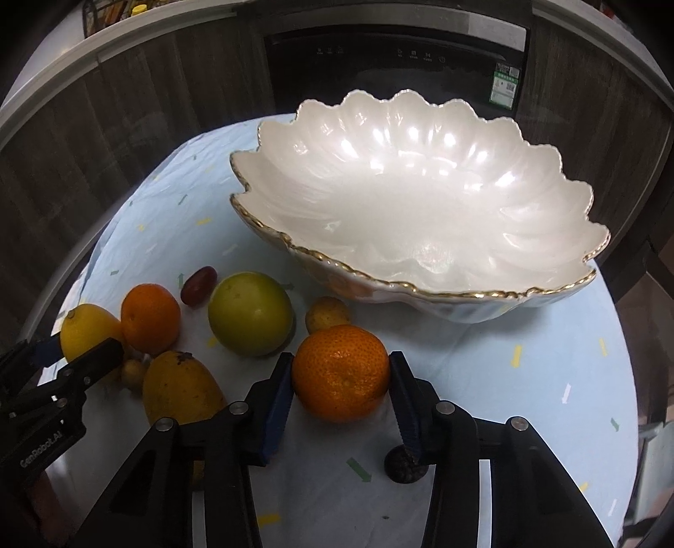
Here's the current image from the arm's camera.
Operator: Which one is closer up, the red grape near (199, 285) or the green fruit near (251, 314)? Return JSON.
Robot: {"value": "green fruit"}
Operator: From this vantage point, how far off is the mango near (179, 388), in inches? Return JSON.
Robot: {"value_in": 3.9}
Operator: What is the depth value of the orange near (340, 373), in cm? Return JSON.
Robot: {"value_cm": 9.8}
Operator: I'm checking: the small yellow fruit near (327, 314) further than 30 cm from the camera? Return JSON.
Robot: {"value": false}
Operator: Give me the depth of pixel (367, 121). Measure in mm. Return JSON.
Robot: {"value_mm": 237}
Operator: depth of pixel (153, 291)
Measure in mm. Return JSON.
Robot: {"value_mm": 133}
